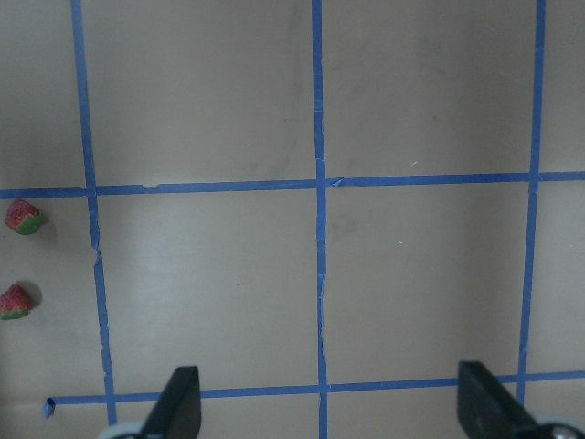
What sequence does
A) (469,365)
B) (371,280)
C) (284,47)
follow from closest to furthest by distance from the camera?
(469,365), (284,47), (371,280)

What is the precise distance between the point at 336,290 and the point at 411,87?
0.233 meters

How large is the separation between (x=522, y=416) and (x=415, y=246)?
1.210 feet

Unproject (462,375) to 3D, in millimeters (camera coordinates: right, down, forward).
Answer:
(56, 51, 141)

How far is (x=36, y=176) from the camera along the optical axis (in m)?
0.443

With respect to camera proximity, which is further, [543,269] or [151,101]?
[543,269]

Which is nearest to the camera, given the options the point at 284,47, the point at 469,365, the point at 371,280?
the point at 469,365

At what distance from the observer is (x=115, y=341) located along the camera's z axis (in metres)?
0.471

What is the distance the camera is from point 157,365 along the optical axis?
0.477 meters

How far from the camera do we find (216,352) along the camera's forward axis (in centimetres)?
47.8

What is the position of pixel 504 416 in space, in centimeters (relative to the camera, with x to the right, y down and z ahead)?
(5.6, 5.2, 11.3)

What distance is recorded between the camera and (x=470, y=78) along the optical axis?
447 millimetres

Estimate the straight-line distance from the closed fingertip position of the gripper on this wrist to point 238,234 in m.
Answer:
0.311

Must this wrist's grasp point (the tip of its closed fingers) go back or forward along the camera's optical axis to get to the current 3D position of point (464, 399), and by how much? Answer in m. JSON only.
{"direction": "back", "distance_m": 0.020}

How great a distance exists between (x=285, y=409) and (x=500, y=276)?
0.290 m

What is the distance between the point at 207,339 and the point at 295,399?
0.124 meters

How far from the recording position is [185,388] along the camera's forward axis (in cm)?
12.9

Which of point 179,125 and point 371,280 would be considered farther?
point 371,280

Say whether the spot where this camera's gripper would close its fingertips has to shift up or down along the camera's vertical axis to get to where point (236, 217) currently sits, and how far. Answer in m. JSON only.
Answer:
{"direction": "up", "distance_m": 0.062}

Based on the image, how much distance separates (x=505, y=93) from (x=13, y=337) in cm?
59.6

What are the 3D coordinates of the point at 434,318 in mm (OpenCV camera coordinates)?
(161, 112, 485)

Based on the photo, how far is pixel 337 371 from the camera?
488 mm

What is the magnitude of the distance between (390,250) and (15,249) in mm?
405

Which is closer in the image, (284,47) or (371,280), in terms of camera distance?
(284,47)

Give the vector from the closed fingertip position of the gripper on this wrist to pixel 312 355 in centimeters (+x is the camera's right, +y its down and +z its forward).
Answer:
(0.9, 9.6, 32.4)

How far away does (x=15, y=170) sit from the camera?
1.446 feet

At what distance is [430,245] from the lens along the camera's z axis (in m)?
0.472
